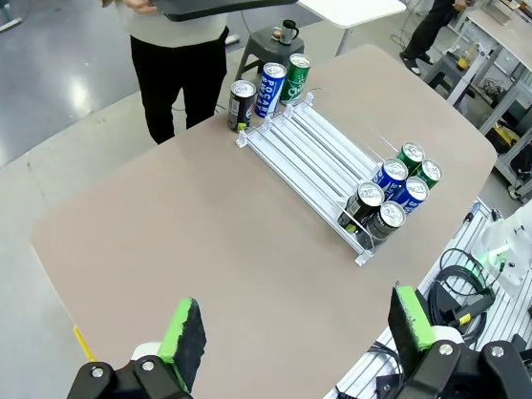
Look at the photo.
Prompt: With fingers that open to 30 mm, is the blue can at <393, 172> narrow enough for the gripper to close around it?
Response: No.

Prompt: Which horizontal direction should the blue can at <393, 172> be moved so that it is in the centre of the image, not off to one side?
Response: Left.

